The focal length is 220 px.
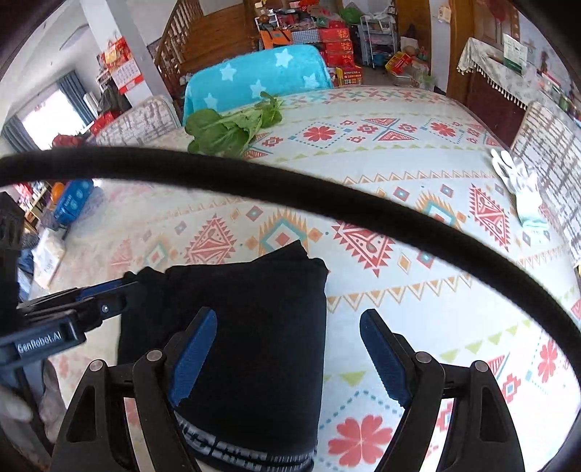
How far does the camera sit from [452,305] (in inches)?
5.81

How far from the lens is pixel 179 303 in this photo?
0.20 metres

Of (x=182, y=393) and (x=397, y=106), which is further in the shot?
(x=397, y=106)

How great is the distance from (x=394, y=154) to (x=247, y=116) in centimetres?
24.7

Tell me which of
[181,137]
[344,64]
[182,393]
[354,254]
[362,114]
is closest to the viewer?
[182,393]

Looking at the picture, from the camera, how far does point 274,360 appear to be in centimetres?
14.6

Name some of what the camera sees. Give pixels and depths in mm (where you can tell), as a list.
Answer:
- black folded pants [251, 327]
- patterned worktop [418, 291]: 163 mm

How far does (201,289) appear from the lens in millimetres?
196

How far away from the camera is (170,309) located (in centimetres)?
19.3

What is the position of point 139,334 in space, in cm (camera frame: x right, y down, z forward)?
(-15.4, 8.7, 18.4)

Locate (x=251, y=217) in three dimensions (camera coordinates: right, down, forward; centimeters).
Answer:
(-3.9, -3.7, 24.3)

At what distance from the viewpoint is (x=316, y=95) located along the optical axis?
396 mm

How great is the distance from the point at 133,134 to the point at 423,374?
866 mm

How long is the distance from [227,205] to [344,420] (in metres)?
0.25

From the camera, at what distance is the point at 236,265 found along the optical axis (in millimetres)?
202

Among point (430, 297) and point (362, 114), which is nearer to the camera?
point (430, 297)

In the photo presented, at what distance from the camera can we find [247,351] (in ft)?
0.50

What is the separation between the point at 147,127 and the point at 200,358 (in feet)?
2.49
